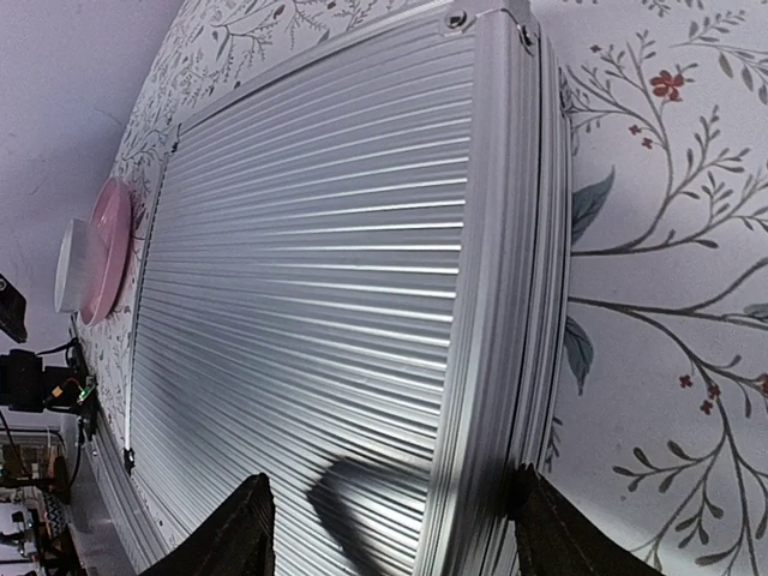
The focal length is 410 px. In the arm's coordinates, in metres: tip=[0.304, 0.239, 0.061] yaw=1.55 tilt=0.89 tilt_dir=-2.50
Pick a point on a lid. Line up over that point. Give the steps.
Lid: at (312, 300)
Where the gripper would land: (391, 494)
Offset right in the image ≈ -0.026 m
Offset up in the image ≈ 0.052 m
Image right, in the arm's axes = (cos(yaw), sin(yaw)) = (cos(1.55), sin(1.55)) = (0.021, 1.000)
Image up, in the arm's axes = (-sin(yaw), cos(yaw)) = (-1.000, 0.021)
Move = offset right * image right + offset up * image up = -0.026 * (0.021, 1.000) + 0.052 * (-1.000, 0.021) = (-0.053, -0.025) m
Goal = tip + move = (0.304, 0.239) + (-0.053, -0.025) = (0.251, 0.214) m
Length of the move = sqrt((-0.053)^2 + (-0.025)^2) = 0.059 m
Already lined up (within 0.02 m)? 0.059 >= 0.02, so no
